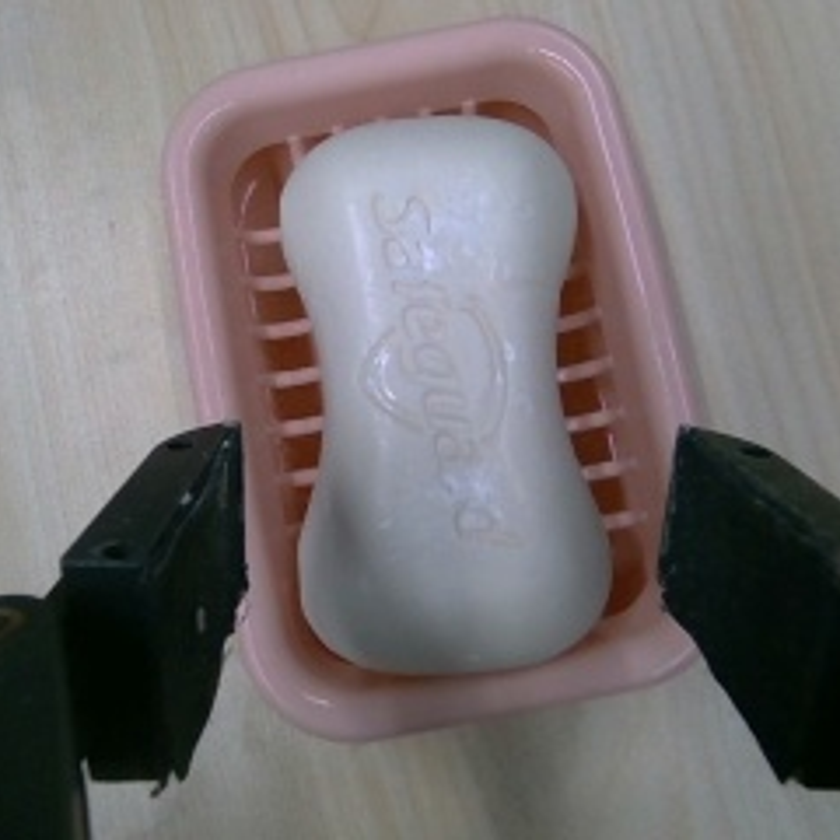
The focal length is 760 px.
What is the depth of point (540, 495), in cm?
11.6
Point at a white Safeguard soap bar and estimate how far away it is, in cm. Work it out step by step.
Location: (456, 568)
Edge pixels: (417, 122), (463, 669)
Size in the image = √((463 - 417)² + (669 - 122)²) = 549 px
True size ≈ 8.9 cm
Distance = focal length × true size / size in the image = 760 × 8.9 / 549 = 12.3 cm
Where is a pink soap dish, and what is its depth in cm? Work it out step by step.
Location: (512, 71)
Edge pixels: (377, 46), (504, 713)
Size in the image = √((504 - 377)² + (713 - 46)²) = 679 px
True size ≈ 12.3 cm
Distance = focal length × true size / size in the image = 760 × 12.3 / 679 = 13.8 cm
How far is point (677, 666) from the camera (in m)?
0.127
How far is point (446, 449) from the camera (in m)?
0.117
